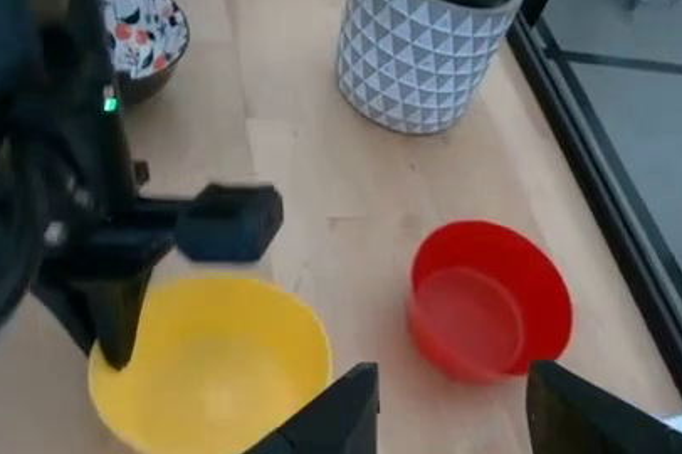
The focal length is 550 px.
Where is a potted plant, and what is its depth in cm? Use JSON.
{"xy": [424, 31], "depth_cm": 39.2}
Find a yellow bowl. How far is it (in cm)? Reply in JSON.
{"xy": [227, 370], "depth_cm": 32.0}
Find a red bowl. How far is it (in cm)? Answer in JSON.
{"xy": [487, 300], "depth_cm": 41.5}
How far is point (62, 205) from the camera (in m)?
0.21
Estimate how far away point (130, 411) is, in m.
0.28
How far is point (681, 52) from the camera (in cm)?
255.2
